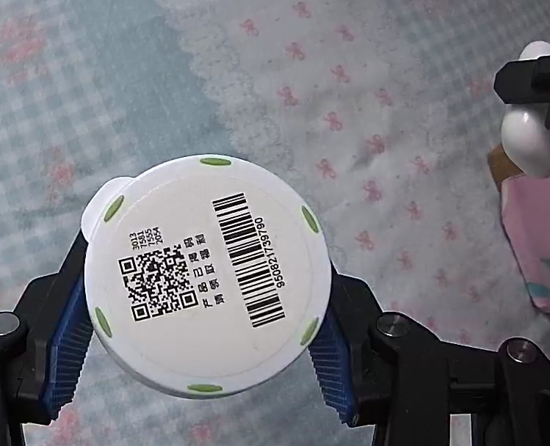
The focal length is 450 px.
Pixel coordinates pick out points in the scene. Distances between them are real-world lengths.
The distance from the spot at (232,345) to the spot at (204,370) is 7 mm.
In this photo, of the spot at (232,345) and the spot at (170,406), the one closer to the camera is the spot at (232,345).
The estimated depth of the spot at (196,101) from the camera is 310 mm.
The estimated distance from the spot at (170,406) to the spot at (210,273) is 249 mm.
Comparing the spot at (547,19) and the spot at (210,273), the smaller distance from the camera belongs to the spot at (210,273).
